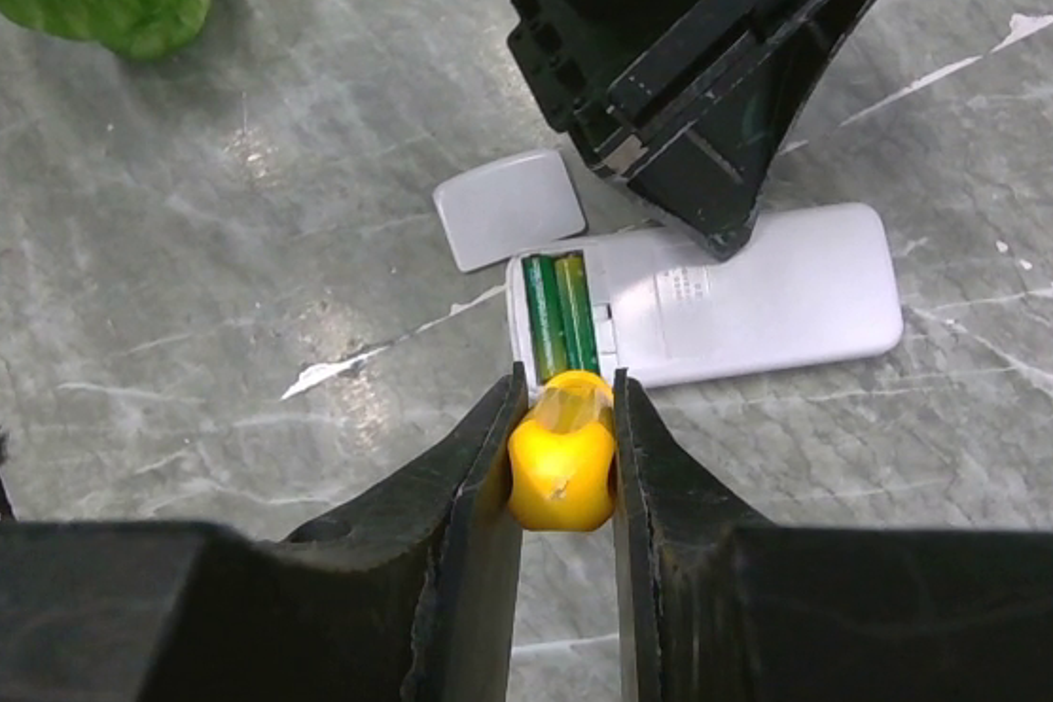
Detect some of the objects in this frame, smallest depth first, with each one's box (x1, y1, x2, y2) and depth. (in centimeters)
green battery: [555, 254, 600, 373], 25.7 cm
green battery: [523, 255, 568, 382], 25.7 cm

